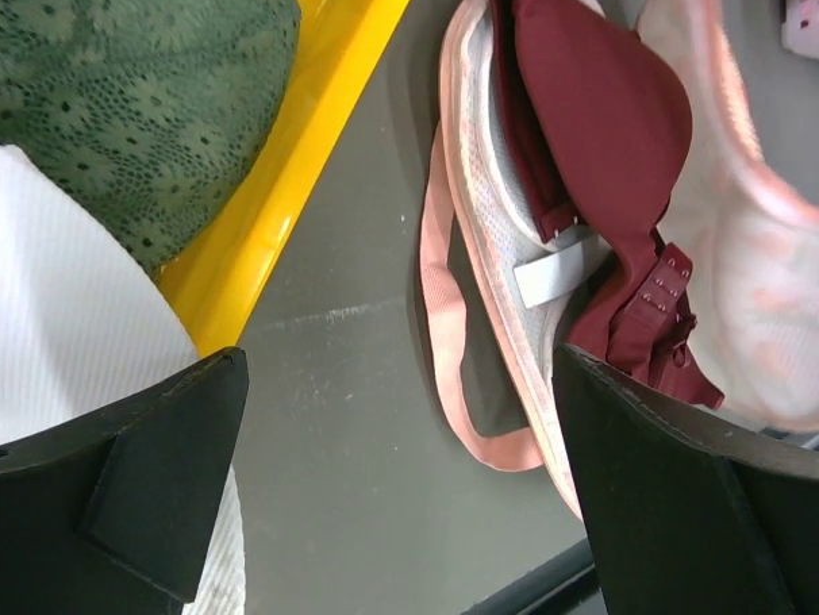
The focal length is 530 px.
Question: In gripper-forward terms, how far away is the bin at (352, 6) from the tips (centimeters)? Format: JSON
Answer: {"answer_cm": 13.9}

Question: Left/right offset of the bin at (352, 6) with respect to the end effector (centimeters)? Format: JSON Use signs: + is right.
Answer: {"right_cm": -1.9}

